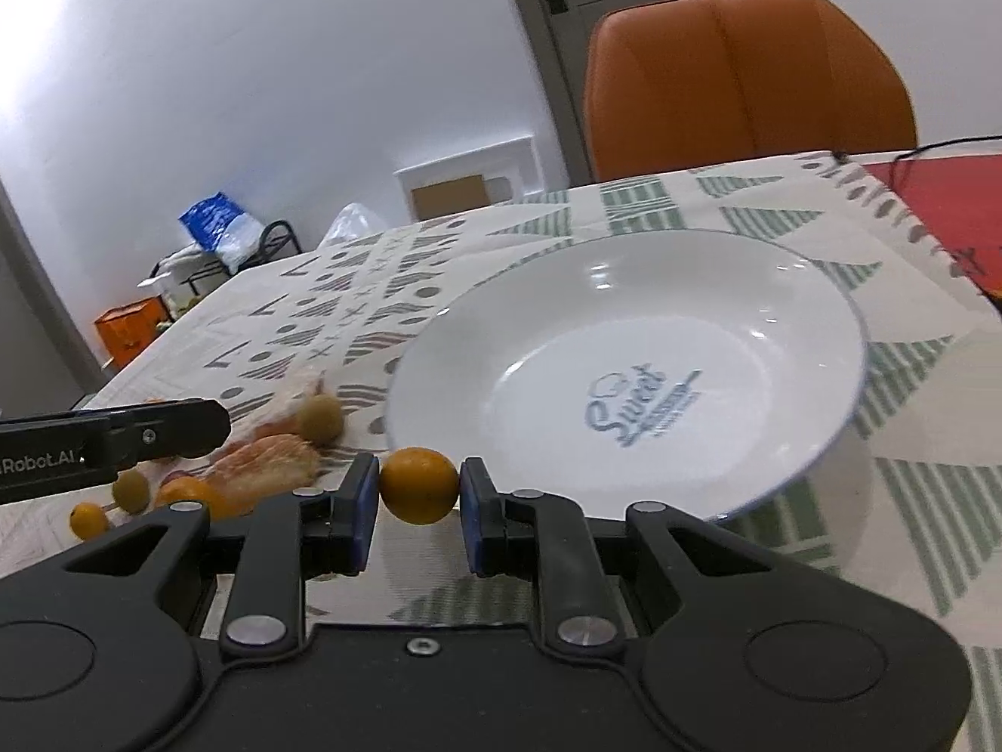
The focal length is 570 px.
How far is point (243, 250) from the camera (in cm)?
190.0
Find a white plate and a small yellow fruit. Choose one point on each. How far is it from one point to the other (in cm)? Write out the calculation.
White plate: at (681, 367), depth: about 24.2 cm
Small yellow fruit: at (417, 483), depth: about 12.5 cm
Difference in the image plane: about 12.2 cm
Depth difference = 24.2 - 12.5 = 11.7 cm
Straight-line distance = sqrt(difference in the image plane^2 + depth difference^2) = sqrt(12.2^2 + 11.7^2) = 16.9 cm
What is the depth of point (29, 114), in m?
2.061
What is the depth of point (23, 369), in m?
2.250
